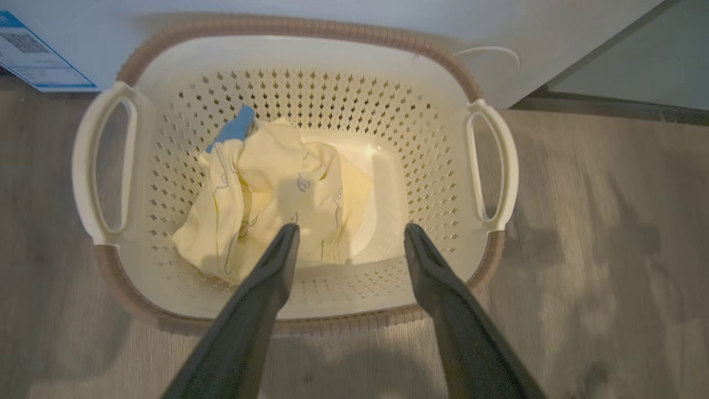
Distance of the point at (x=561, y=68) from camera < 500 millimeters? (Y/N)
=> Y
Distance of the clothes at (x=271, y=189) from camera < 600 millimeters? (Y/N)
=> Y
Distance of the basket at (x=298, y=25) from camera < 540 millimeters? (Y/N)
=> Y
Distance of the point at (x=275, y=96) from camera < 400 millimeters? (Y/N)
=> Y
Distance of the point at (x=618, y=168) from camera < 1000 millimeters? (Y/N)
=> Y
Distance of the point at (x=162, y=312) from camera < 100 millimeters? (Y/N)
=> N
